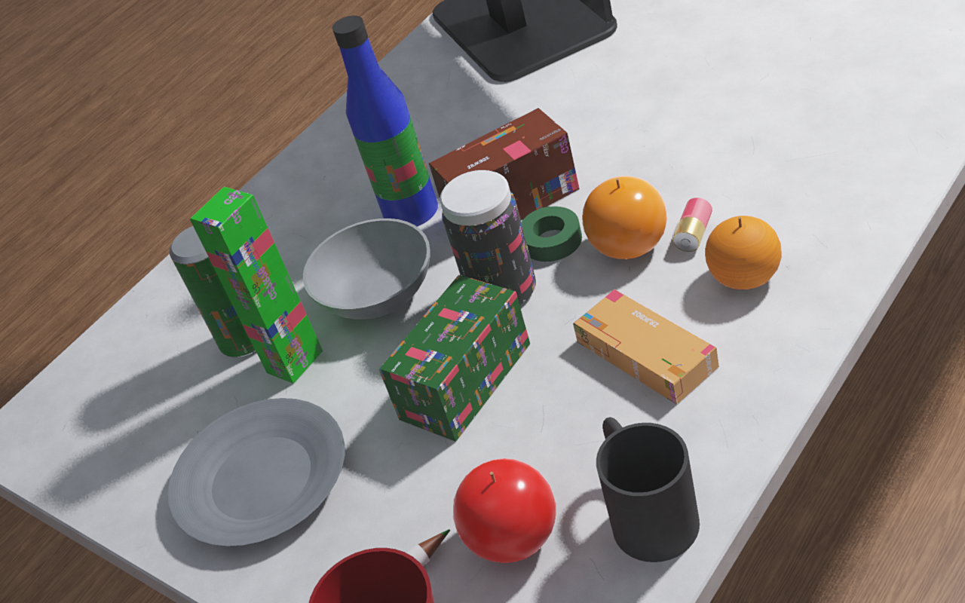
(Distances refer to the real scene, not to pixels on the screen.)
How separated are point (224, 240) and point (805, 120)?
61.5cm

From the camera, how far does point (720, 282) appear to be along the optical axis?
3.670ft

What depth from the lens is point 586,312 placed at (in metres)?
1.11

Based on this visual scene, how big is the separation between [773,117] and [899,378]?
71.0 cm

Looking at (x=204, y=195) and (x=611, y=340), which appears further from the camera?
(x=204, y=195)

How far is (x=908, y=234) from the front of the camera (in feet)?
3.72

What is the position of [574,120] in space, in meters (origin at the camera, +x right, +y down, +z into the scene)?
(0.101, -0.199, 1.369)

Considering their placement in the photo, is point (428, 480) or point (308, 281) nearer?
point (428, 480)

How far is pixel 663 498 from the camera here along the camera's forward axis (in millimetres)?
892

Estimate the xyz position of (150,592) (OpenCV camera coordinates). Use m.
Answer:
(-0.501, 0.440, 1.873)

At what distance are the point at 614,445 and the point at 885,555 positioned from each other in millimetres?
864

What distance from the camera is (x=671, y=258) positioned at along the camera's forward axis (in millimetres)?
1179

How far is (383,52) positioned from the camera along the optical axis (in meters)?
2.84

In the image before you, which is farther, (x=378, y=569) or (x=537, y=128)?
(x=537, y=128)

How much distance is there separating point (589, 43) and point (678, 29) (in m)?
0.10

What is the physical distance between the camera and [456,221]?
110.3cm

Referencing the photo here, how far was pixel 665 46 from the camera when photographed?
143.4 cm
